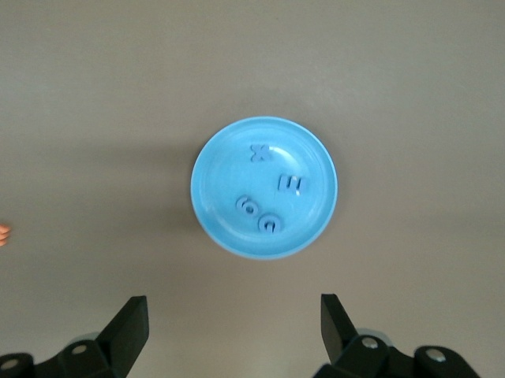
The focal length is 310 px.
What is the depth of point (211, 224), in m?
0.431
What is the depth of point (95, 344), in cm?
10.8
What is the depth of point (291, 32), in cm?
38.7
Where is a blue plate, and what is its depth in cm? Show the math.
Position in the image: (265, 185)
Opposite edges: (191, 187), (337, 187)
Size in the image = 337 − 191 = 146 px
True size ≈ 19.6 cm
Distance = focal length × true size / size in the image = 310 × 19.6 / 146 = 41.6 cm
